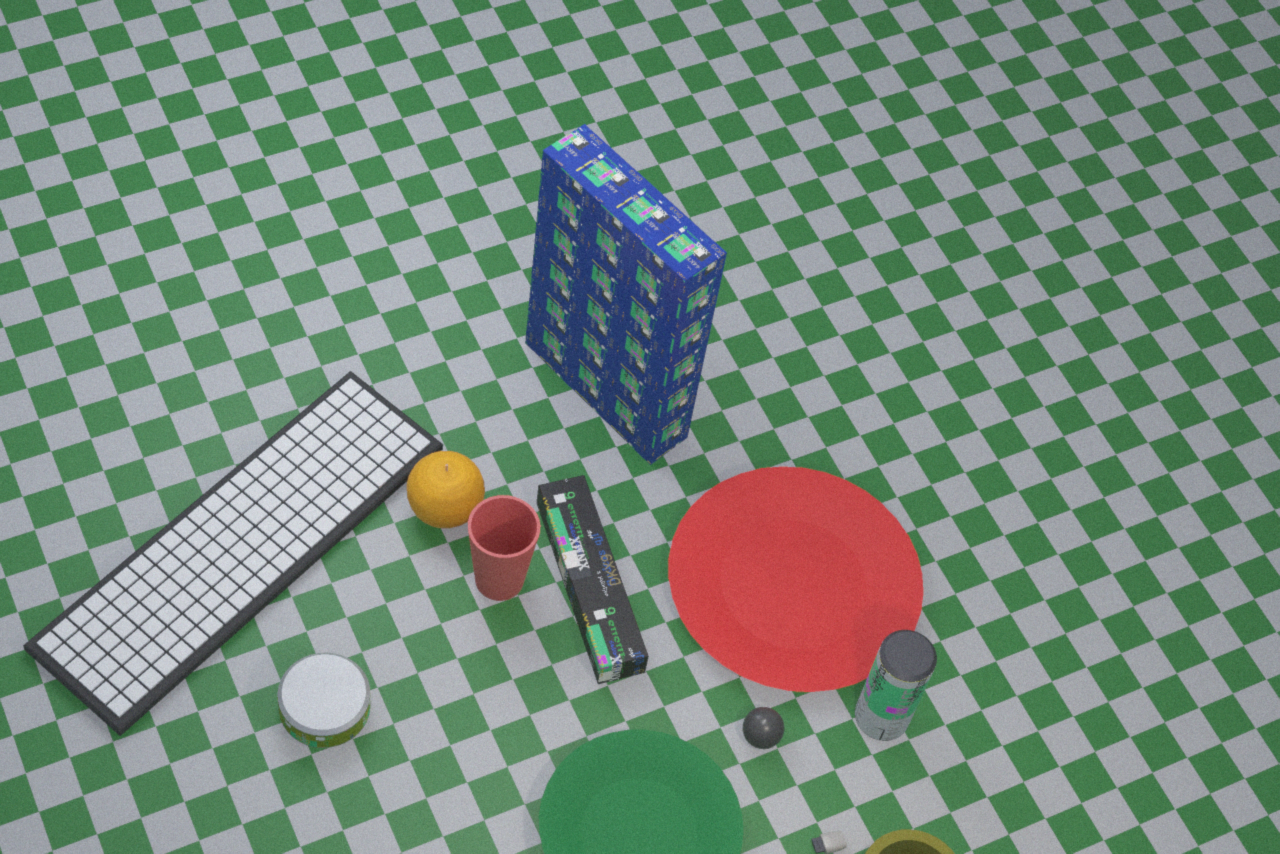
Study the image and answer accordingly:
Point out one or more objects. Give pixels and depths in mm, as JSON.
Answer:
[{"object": "ball", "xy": [763, 728], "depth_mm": 2037}, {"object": "cup", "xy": [502, 536], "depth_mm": 2118}]

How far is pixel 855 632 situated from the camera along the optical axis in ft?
7.016

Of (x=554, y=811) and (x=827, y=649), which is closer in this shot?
(x=554, y=811)

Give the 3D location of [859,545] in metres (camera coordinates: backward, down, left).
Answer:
(-2.193, 0.119, -0.221)

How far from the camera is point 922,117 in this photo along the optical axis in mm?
2528

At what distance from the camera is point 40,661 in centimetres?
203.1

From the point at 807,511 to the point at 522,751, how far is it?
0.392m

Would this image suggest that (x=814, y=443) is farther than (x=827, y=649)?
Yes

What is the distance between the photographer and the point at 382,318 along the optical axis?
229.7 cm

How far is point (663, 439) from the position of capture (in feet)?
7.233

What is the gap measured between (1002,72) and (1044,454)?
53.7 centimetres

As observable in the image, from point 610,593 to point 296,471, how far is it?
0.339m

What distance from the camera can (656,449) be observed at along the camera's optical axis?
7.250ft

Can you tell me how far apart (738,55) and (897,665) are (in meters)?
0.877

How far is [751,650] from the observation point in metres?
2.112

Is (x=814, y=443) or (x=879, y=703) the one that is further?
(x=814, y=443)

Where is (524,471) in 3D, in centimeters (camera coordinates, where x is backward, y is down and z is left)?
(-221.0, 4.5, 11.7)

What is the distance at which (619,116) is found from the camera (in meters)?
2.483
